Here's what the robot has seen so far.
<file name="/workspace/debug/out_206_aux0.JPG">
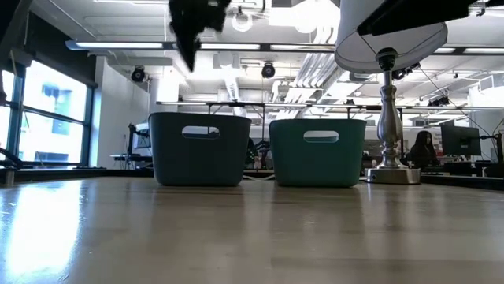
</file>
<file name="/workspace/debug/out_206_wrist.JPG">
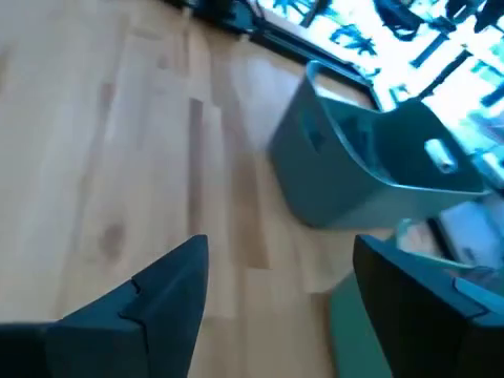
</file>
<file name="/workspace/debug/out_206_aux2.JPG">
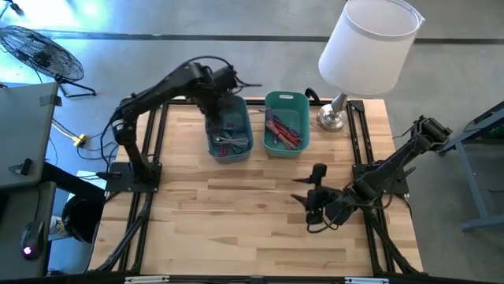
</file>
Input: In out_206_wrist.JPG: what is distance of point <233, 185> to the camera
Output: 39.2 cm
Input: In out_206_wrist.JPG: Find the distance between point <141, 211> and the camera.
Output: 31.3 cm
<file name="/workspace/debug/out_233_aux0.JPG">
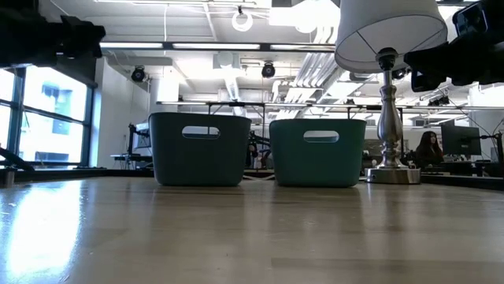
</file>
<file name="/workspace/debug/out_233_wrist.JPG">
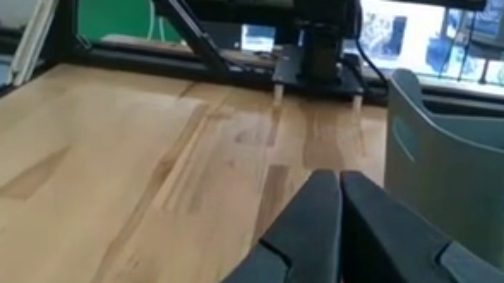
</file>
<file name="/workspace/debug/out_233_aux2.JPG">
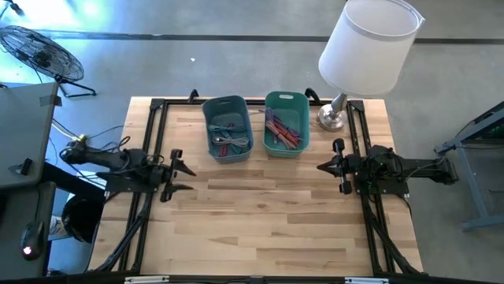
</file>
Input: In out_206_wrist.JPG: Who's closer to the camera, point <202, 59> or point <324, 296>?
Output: point <324, 296>
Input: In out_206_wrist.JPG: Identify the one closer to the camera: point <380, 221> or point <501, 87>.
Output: point <380, 221>
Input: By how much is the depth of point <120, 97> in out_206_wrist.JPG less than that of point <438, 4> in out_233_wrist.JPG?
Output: 74.2 cm
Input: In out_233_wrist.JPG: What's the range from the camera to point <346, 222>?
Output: 8.6 cm
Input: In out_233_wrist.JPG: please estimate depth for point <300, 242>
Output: 7.5 cm
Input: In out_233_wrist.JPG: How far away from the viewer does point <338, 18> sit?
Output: 70.3 cm
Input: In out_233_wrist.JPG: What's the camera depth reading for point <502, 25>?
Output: 289.6 cm
